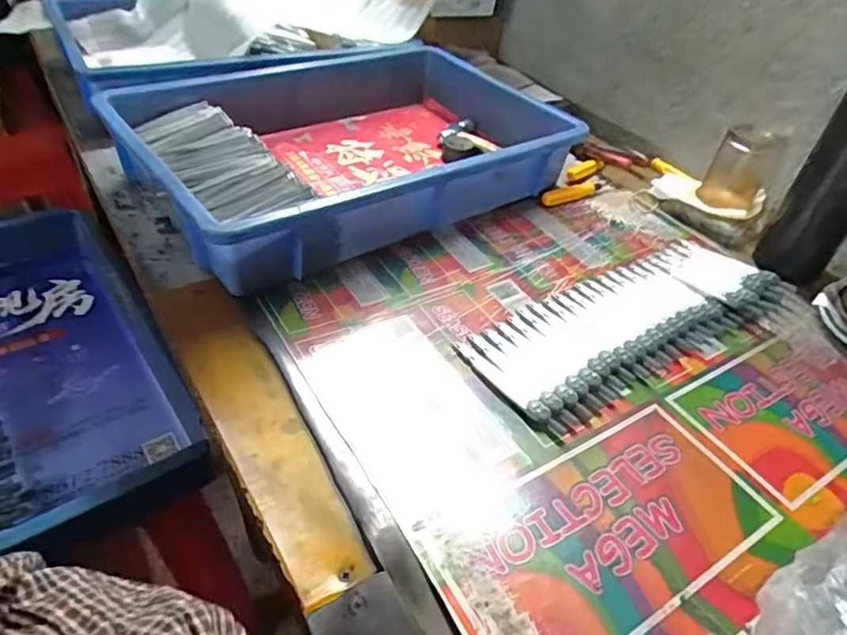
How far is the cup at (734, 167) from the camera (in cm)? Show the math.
Edge pixels: (752, 125), (710, 206)
Physical span ≈ 10.1 cm
Span in pixels = sqrt((752 - 710)^2 + (206 - 125)^2) = 91 px
Focal length ≈ 570 px
Distance from the camera = focal length * physical span / span in pixels = 570 * 10.1 / 91 = 63.3 cm
